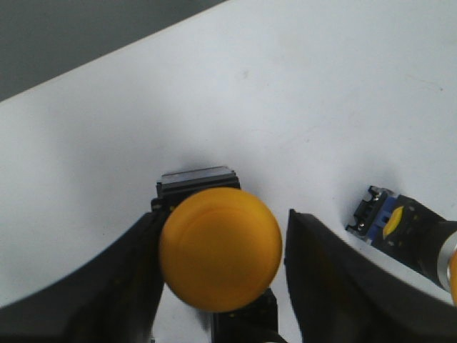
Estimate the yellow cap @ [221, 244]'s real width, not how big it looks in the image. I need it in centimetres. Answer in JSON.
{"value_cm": 4}
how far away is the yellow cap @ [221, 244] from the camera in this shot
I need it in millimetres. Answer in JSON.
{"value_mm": 104}
